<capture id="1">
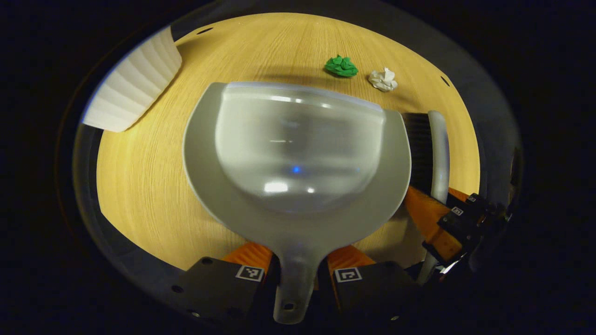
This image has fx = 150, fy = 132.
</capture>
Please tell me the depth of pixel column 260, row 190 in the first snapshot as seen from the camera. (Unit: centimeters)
13.2
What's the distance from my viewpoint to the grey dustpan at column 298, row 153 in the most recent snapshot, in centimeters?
13.8
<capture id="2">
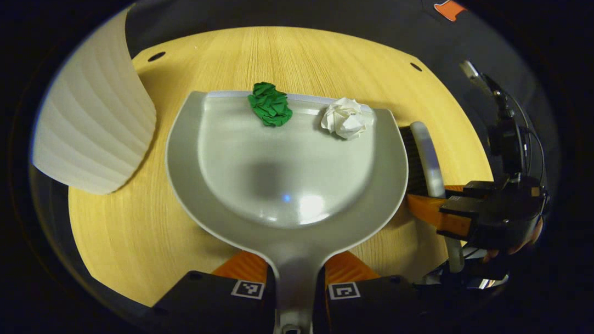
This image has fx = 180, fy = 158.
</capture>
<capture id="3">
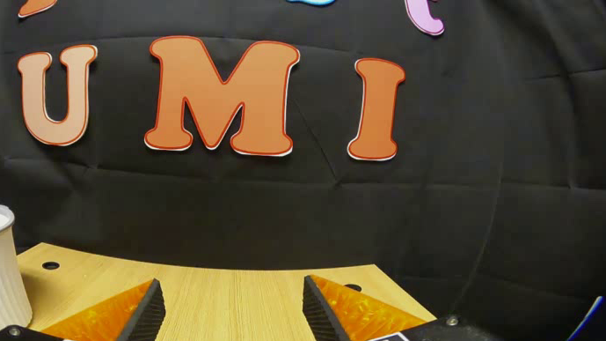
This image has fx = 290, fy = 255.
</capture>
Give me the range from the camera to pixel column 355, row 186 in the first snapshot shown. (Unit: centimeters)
14.1
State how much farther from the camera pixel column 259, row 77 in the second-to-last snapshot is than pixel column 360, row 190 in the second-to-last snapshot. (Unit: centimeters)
6.0
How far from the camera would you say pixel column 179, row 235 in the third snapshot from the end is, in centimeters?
12.9
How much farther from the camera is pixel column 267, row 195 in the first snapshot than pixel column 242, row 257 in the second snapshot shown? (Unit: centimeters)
3.7
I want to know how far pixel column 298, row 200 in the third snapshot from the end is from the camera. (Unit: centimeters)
13.4
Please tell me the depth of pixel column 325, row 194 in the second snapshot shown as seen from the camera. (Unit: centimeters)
14.2
